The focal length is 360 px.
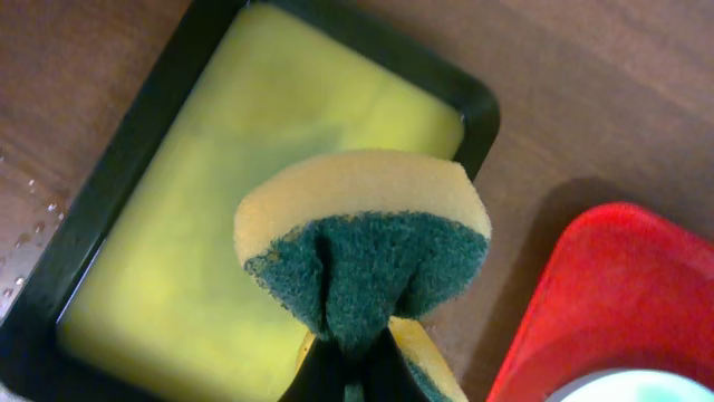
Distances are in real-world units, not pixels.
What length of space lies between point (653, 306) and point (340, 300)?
29.7 cm

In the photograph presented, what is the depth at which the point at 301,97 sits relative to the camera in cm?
24.0

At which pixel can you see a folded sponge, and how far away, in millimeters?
(363, 241), 64 millimeters

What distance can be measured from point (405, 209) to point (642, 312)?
0.293 metres

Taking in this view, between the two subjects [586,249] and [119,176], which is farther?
[586,249]

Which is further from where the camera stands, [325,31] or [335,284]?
[325,31]

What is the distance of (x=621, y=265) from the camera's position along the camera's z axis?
0.855 feet

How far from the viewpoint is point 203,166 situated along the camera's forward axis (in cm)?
23.2

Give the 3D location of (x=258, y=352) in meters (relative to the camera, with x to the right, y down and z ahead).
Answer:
(-0.065, 0.097, 0.234)

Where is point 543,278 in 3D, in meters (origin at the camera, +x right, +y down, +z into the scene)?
(0.130, 0.054, 0.252)

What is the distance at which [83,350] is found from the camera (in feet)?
0.727

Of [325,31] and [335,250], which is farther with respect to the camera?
[325,31]

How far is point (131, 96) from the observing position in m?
0.233

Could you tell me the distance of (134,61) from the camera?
234 mm

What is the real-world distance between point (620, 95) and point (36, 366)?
42.1 cm

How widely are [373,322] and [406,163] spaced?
3.2cm

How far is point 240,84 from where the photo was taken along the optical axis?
236 mm

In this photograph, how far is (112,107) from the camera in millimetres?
232
